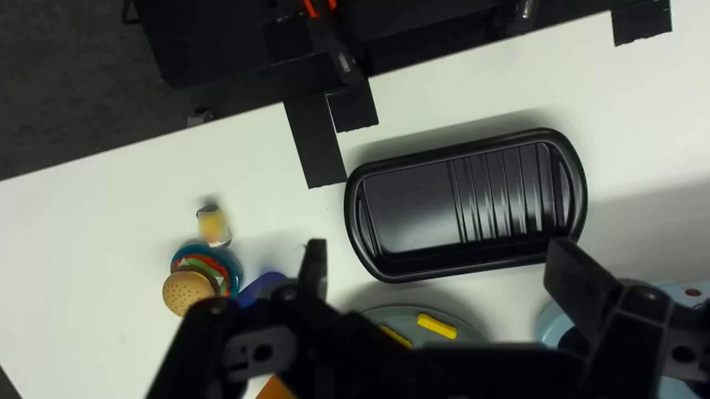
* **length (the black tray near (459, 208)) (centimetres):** 26.3
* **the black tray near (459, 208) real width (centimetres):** 14.9
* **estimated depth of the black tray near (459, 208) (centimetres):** 47.9
